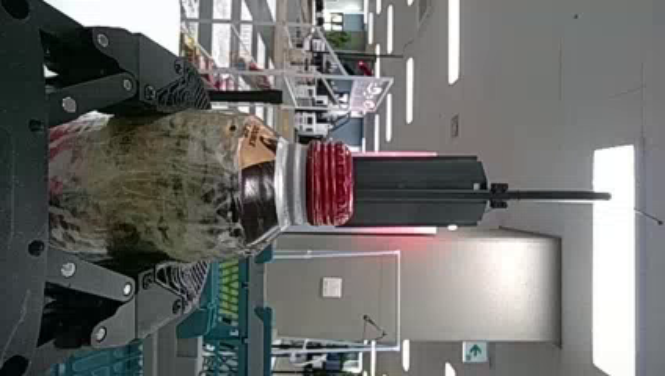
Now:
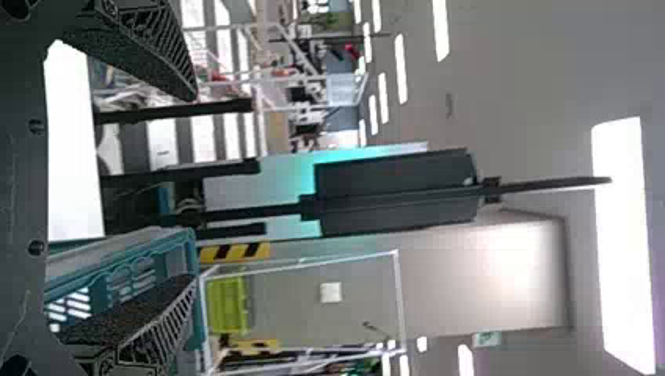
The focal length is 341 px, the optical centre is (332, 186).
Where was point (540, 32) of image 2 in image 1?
[548, 63]
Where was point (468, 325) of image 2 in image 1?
[462, 332]
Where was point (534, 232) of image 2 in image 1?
[530, 248]
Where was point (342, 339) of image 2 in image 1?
[340, 333]
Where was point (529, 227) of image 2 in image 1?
[525, 243]
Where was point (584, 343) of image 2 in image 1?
[571, 359]
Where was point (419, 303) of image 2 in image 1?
[416, 305]
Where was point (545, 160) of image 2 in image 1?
[545, 182]
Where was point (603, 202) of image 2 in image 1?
[599, 223]
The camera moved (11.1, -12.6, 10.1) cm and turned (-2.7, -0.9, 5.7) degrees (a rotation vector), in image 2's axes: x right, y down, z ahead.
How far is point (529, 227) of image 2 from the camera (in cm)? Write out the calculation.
Match in image 1: (525, 243)
Lens distortion: small
Without the rotation = (525, 243) rotated by (2.7, 0.9, -5.7) degrees = (535, 207)
Shift in y = 207 - 227 = -20 px
Pixels from centre = 207 - 186 = 21 px
Depth = (focal length × move down - pixels from centre × move ahead) / shift = (341 × (-12.6) - 21 × 10.1) / (-20) = (-4296.6 - 212.1) / (-20) = -4508.7 / (-20) = 225.4 cm
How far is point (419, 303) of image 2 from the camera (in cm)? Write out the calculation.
Match in image 1: (416, 305)
Lens distortion: small
Without the rotation = (416, 305) rotated by (2.7, 0.9, -5.7) degrees = (431, 279)
Shift in y = 279 - 303 = -24 px
Pixels from centre = 279 - 186 = 93 px
Depth = (focal length × move down - pixels from centre × move ahead) / shift = (341 × (-12.6) - 93 × 10.1) / (-24) = (-4296.6 - 939.3) / (-24) = -5235.9 / (-24) = 218.2 cm
